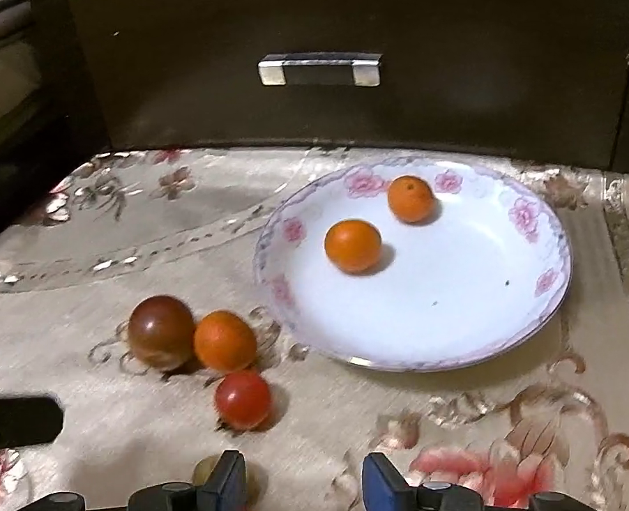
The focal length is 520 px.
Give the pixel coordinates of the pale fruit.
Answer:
[208,470]

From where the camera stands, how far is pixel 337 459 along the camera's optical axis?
228 mm

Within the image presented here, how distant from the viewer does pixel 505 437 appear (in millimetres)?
223

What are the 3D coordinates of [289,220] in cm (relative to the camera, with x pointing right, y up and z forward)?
(-1.6, 2.2, 33.0)

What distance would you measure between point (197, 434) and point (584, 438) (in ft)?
0.641

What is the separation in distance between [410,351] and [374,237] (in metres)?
0.078

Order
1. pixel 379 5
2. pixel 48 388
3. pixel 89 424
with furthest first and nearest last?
pixel 379 5, pixel 48 388, pixel 89 424

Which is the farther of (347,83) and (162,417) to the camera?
(347,83)

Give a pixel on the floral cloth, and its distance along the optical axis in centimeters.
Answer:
[583, 426], 21.8 centimeters

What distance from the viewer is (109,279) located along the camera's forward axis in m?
0.351

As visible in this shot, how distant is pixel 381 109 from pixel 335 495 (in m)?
0.283

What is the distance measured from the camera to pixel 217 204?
400 mm

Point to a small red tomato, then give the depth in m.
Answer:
[243, 399], 0.239 m

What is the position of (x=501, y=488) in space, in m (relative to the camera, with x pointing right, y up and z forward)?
(0.085, -0.102, 0.203)

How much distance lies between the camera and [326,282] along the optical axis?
309mm

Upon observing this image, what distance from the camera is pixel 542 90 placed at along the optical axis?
0.336 m

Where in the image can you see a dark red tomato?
(162, 332)

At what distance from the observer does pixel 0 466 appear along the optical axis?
23.8 cm

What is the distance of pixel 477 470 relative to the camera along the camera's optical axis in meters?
0.213

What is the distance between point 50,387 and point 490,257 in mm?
282

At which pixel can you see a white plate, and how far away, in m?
(478, 322), 0.269 m

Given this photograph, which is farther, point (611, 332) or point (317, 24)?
point (317, 24)
